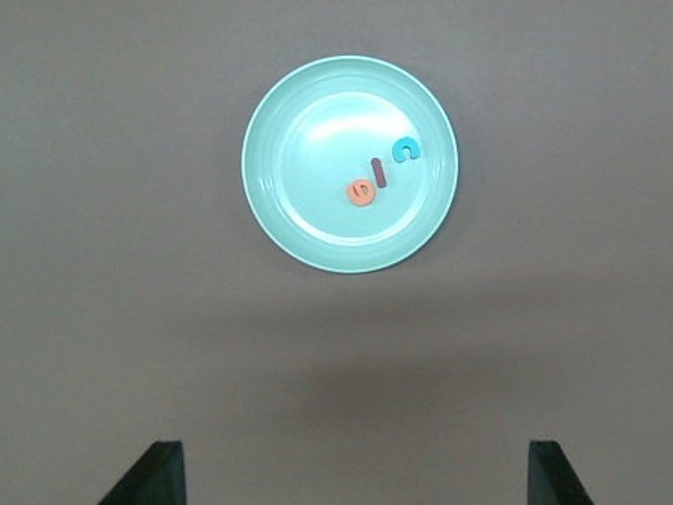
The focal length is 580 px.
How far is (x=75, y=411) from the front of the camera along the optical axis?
615mm

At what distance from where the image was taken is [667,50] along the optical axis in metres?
0.511

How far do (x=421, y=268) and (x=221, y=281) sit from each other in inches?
7.68

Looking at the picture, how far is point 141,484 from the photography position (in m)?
0.132

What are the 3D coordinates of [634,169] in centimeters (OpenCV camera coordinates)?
(28.6, -8.0, 52.9)

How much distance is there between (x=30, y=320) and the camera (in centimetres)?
60.6

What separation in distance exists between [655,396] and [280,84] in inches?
18.65

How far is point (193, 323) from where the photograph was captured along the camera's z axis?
0.591m

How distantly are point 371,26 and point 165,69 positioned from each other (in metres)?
0.198

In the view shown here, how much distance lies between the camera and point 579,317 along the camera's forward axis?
554 millimetres

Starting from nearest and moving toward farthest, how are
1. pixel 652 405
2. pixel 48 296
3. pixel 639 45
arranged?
pixel 639 45
pixel 652 405
pixel 48 296

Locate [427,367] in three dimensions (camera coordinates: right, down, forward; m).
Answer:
(0.091, 0.113, 0.574)

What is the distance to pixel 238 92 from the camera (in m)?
0.556

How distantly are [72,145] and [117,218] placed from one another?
81 millimetres

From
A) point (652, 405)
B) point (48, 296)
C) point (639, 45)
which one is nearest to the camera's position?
point (639, 45)

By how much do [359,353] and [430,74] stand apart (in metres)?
0.278

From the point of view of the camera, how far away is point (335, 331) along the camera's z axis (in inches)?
22.77

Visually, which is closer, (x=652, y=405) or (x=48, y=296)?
(x=652, y=405)

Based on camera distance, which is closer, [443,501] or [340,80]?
[340,80]

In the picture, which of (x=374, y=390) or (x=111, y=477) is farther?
(x=111, y=477)

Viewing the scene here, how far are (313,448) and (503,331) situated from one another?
22.5 cm

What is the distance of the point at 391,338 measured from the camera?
1.883 ft

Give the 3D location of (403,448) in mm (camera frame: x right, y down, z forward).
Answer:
(68, 197, 588)
